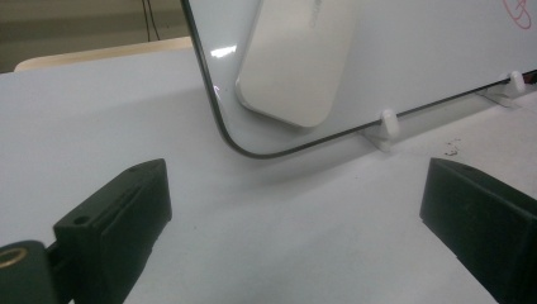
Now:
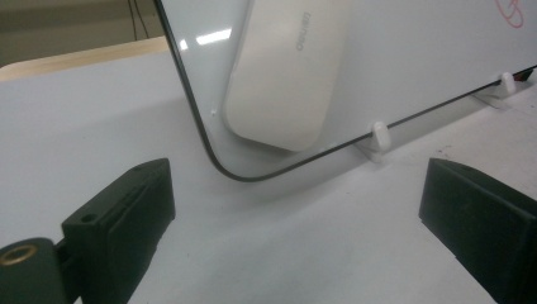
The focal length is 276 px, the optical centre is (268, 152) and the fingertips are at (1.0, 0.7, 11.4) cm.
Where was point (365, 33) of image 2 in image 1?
[375, 24]
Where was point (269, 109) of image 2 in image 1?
[282, 84]
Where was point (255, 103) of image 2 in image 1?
[268, 77]
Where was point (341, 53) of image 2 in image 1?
[352, 35]
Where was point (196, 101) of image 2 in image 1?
[211, 78]
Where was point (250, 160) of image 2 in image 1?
[261, 137]
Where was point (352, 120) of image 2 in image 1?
[361, 107]
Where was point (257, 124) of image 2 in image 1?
[270, 98]
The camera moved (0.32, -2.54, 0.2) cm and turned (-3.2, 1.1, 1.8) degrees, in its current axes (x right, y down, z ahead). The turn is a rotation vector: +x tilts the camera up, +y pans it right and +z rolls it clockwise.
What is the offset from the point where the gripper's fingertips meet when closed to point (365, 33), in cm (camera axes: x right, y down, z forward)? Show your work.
Same point in image 1: (375, 24)
Lens distortion: small
Without the rotation = (375, 24) rotated by (3.2, -1.1, -1.8) degrees = (367, 2)
Shift in y = 2 - 33 = -31 px
Pixels from centre = 2 - 152 = -150 px
Depth = (focal length × move down - pixels from centre × move ahead) / shift = (276 × (-2.54) - (-150) × 0.2) / (-31) = (-701.04 - (-30)) / (-31) = -671.04 / (-31) = 21.6 cm
Right of the camera = (x - centre x) × depth / focal length = (365 - 268) × 21.6 / 276 = 7.6 cm
Down from the camera = (y - centre y) × depth / focal length = (33 - 152) × 21.6 / 276 = -9.3 cm
Offset = (right, down, depth) - fingertips = (7.6, -9.3, 21.6) - (1.0, 0.7, 11.4) = (6.6, -10.0, 10.2) cm
Between the fingers? no
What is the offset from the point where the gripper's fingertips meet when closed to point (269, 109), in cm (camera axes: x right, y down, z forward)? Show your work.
Same point in image 1: (282, 84)
Lens distortion: small
Without the rotation = (282, 84) rotated by (3.2, -1.1, -1.8) degrees = (274, 67)
Shift in y = 67 - 109 = -42 px
Pixels from centre = 67 - 152 = -85 px
Depth = (focal length × move down - pixels from centre × move ahead) / shift = (276 × (-2.54) - (-85) × 0.2) / (-42) = (-701.04 - (-17)) / (-42) = -684.04 / (-42) = 16.3 cm
Right of the camera = (x - centre x) × depth / focal length = (269 - 268) × 16.3 / 276 = 0.1 cm
Down from the camera = (y - centre y) × depth / focal length = (109 - 152) × 16.3 / 276 = -2.5 cm
Offset = (right, down, depth) - fingertips = (0.1, -2.5, 16.3) - (1.0, 0.7, 11.4) = (-0.9, -3.2, 4.9) cm
Between the fingers? no
